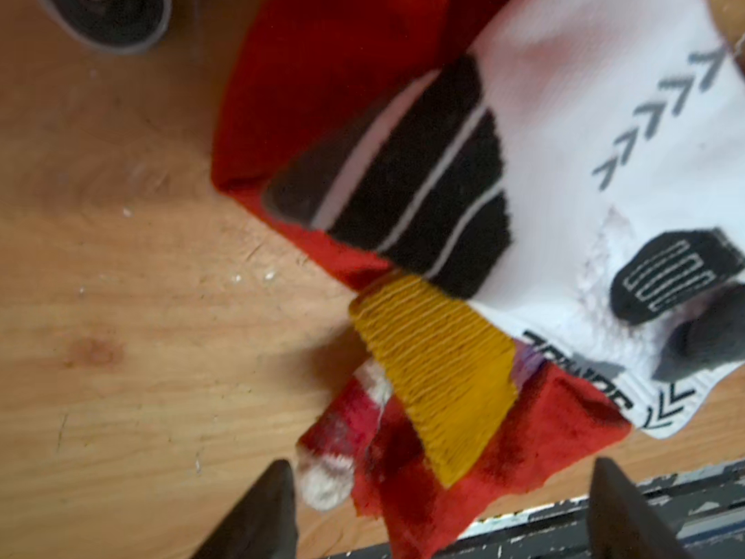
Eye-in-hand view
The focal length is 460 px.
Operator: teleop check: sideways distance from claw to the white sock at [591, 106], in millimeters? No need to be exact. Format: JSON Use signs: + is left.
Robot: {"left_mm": -36}
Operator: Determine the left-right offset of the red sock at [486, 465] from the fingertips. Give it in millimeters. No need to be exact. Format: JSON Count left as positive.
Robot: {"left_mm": -17}
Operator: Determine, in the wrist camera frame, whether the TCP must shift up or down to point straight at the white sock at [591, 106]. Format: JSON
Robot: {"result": "up"}
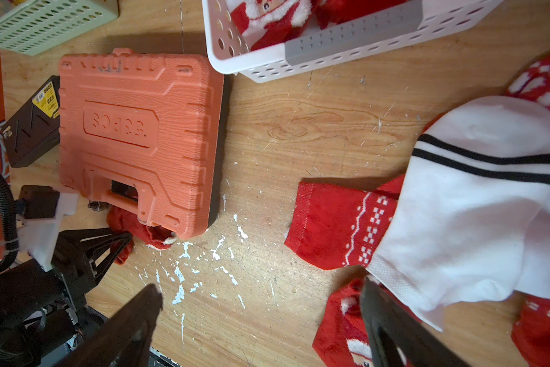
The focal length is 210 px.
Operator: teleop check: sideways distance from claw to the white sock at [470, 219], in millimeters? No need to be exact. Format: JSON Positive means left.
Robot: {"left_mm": -155}
